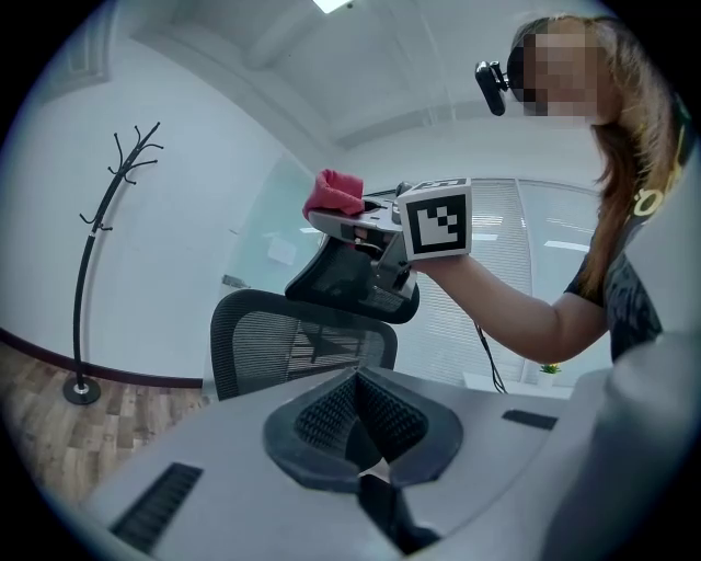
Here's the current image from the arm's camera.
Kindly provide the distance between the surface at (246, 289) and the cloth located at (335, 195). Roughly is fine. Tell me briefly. Approximately 0.21 m.
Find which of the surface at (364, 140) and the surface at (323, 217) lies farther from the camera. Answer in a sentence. The farther one is the surface at (364, 140).
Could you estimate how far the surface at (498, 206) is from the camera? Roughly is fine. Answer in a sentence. I'd estimate 1.01 m.
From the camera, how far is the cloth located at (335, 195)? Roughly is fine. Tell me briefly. Estimated at 0.18 m.
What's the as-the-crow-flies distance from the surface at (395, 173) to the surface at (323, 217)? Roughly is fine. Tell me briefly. Best guess: 1.89 m.
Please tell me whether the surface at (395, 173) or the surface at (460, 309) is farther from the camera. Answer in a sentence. I'd go with the surface at (395, 173).
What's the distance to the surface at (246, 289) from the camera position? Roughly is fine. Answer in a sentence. That's 0.25 m.
